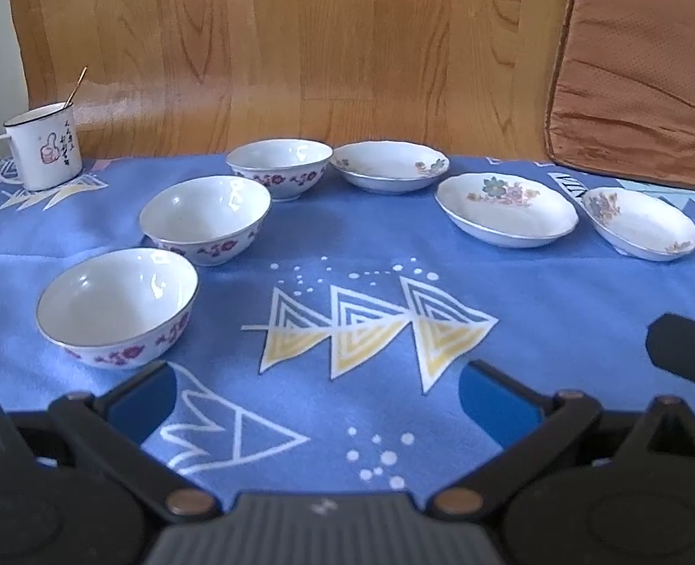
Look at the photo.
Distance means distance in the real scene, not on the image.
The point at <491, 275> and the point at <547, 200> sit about 12.0 cm from each other.
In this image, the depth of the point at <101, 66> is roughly 49.4 cm.
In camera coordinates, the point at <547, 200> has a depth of 36.6 cm.
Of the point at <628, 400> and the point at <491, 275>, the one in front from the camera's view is the point at <628, 400>.
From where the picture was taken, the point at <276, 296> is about 28.3 cm away.
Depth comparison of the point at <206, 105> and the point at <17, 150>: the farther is the point at <206, 105>.
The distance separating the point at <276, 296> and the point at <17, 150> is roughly 38.1 cm.
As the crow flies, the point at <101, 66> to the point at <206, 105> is 16.7 cm.
